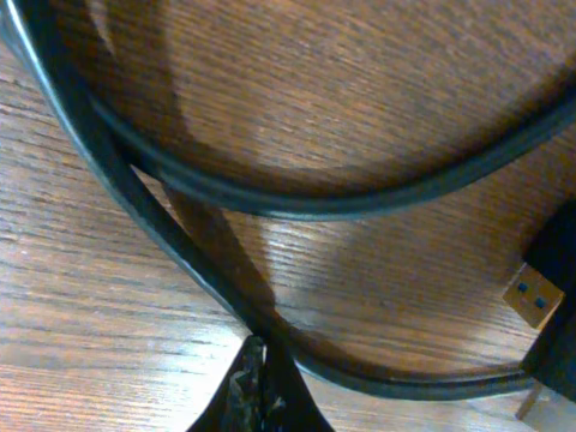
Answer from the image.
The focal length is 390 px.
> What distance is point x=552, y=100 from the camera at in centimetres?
8.2
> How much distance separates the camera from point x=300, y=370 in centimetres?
10.9
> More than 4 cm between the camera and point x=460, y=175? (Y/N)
Y
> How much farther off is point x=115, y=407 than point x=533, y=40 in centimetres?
3.1
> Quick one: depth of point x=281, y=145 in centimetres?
7.5
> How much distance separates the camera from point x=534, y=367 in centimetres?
8.6
